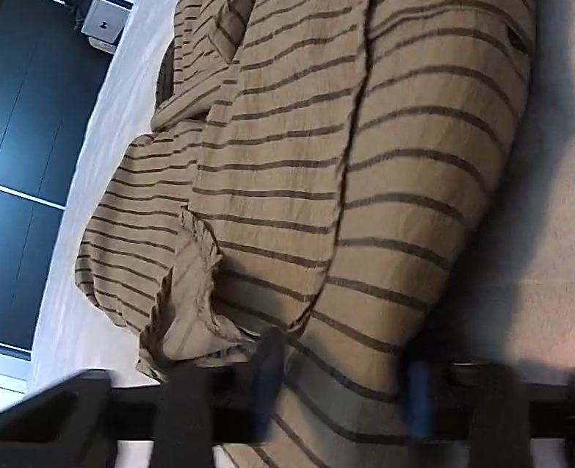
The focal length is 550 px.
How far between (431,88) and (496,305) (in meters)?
0.060

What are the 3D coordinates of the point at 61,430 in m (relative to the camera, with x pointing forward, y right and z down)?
(0.077, -0.036, 0.031)

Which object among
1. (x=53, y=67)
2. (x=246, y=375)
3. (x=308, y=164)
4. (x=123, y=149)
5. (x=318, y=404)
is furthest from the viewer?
(x=53, y=67)

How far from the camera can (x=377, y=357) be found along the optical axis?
0.400 ft

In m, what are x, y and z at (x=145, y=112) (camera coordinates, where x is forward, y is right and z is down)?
(0.727, -0.198, -0.164)

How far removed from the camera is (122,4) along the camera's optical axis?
1675 mm

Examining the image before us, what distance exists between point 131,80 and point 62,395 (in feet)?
3.176

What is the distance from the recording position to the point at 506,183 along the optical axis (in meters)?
0.147

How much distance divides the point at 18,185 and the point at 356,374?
2445 millimetres

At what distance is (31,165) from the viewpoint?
2.248 m

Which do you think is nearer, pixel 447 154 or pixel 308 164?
pixel 447 154

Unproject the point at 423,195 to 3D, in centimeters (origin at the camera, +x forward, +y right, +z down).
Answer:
(12.5, 3.2, -0.9)

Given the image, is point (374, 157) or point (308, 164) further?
point (308, 164)

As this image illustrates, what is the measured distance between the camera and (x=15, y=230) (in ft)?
7.347

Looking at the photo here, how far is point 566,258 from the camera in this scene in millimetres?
125

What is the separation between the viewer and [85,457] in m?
0.072

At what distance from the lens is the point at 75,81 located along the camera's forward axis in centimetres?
228.9

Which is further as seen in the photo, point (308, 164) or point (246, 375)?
point (308, 164)

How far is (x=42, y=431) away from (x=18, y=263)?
2470 millimetres

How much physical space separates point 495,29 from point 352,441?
0.353 feet

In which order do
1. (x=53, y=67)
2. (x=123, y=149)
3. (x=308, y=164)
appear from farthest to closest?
1. (x=53, y=67)
2. (x=123, y=149)
3. (x=308, y=164)

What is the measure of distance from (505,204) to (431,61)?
0.046m

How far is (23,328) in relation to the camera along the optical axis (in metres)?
2.276
